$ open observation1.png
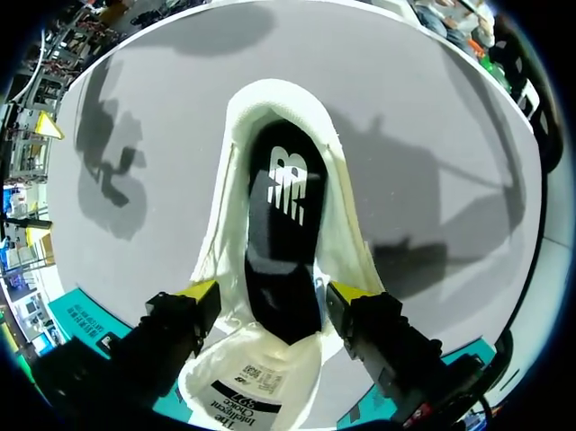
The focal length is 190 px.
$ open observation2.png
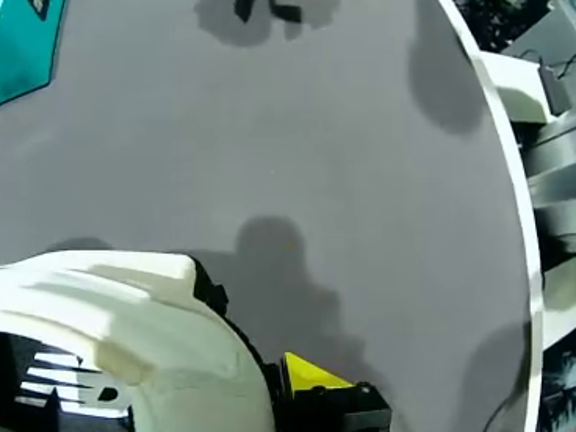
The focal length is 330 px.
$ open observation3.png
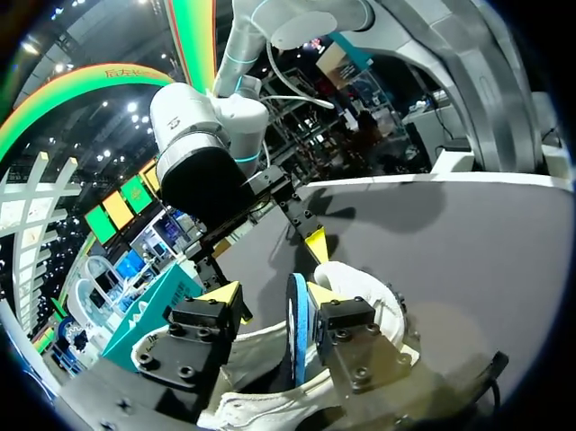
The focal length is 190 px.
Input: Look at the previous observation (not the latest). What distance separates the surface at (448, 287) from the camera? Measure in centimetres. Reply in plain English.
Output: From the lens, the surface at (448, 287) is about 36.5 cm away.
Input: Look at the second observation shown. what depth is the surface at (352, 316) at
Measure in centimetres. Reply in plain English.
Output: The estimated depth of the surface at (352, 316) from the camera is 34.2 cm.
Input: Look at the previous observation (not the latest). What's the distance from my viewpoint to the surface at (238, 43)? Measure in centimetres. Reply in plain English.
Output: The estimated depth of the surface at (238, 43) from the camera is 37.0 cm.
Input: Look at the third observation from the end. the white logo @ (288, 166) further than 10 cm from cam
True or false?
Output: True
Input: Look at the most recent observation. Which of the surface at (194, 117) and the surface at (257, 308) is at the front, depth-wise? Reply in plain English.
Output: Of the surface at (194, 117) and the surface at (257, 308), nearest the camera position is the surface at (194, 117).
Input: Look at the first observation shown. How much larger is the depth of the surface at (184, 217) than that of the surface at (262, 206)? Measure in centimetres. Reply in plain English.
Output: The offset in depth of the surface at (184, 217) relative to the surface at (262, 206) is 4.9 cm.
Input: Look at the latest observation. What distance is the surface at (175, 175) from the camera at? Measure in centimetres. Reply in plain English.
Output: The surface at (175, 175) lies at roughly 12.5 cm from the camera.
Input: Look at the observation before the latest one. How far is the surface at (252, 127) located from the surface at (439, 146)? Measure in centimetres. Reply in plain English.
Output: The vector from the surface at (252, 127) to the surface at (439, 146) has a length of 23.6 cm.
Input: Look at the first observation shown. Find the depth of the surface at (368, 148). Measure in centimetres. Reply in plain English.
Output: The surface at (368, 148) lies at roughly 17.6 cm from the camera.
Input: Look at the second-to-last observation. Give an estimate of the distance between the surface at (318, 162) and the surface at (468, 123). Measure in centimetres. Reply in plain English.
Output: The Euclidean distance from the surface at (318, 162) to the surface at (468, 123) measures 24.0 cm.
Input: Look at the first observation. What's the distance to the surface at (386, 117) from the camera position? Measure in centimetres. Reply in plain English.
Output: In camera coordinates, the surface at (386, 117) has a depth of 16.9 cm.
